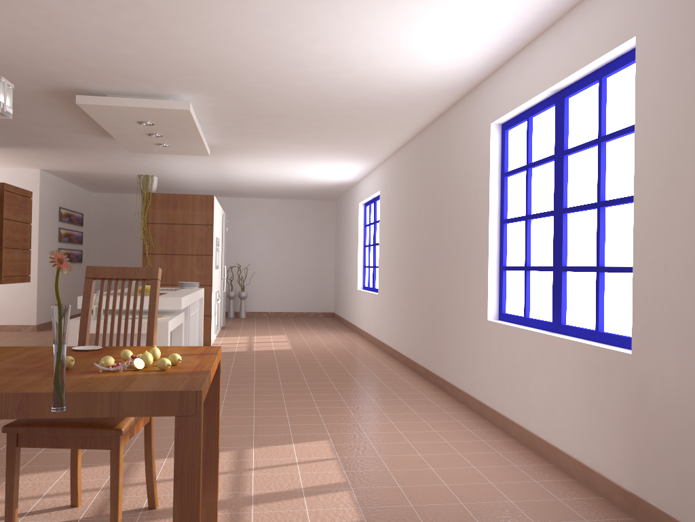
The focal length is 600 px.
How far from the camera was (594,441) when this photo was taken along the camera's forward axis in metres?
2.98

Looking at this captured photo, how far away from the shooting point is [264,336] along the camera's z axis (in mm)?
9209

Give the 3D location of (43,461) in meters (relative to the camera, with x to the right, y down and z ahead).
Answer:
(-1.64, 1.08, 3.25)

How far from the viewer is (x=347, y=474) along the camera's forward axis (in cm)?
313

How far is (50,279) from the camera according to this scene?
9.86 metres

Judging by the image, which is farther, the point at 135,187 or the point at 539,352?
the point at 135,187

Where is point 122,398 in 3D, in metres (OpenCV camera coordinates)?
(-0.59, 0.36, 1.58)

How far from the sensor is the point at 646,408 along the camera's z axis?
8.50ft

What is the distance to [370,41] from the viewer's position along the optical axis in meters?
3.80

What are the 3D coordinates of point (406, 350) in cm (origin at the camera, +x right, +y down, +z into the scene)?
(65, 100, 672)

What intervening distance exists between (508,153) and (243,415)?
268 cm

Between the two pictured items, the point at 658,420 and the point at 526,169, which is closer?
the point at 658,420

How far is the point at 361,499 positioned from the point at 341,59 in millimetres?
2821

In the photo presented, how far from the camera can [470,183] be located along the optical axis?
480 centimetres

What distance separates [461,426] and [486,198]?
5.39 ft

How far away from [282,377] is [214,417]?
339cm

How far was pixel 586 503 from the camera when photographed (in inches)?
110

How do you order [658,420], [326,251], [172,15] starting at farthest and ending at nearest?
[326,251]
[172,15]
[658,420]

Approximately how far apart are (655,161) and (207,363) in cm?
201

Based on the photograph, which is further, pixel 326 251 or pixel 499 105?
pixel 326 251

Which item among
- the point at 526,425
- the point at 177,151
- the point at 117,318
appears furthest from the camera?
the point at 177,151

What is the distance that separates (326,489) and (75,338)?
247 cm

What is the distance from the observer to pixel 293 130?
6329 millimetres
